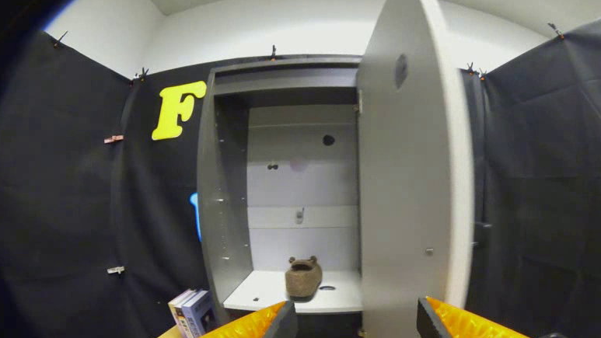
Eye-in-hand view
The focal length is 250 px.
The shoe cabinet at pixel (220, 217) lies at roughly 24.2 inches from the camera.
Between the spot at pixel (329, 296) and the spot at pixel (363, 18), the greater distance from the camera belongs to the spot at pixel (363, 18).
Along the camera's viewing axis, the spot at pixel (344, 161) is 31.1 inches out.
In this photo, of the spot at pixel (494, 178) and the spot at pixel (270, 68), the one closer to the camera is the spot at pixel (270, 68).
The spot at pixel (469, 62) sits 40.4 inches from the camera.
A string stretched from the spot at pixel (363, 18) to the shoe cabinet at pixel (220, 217) would measure 53.3 inches.
From the viewpoint of this photo, the spot at pixel (323, 8) is 47.9 inches away.
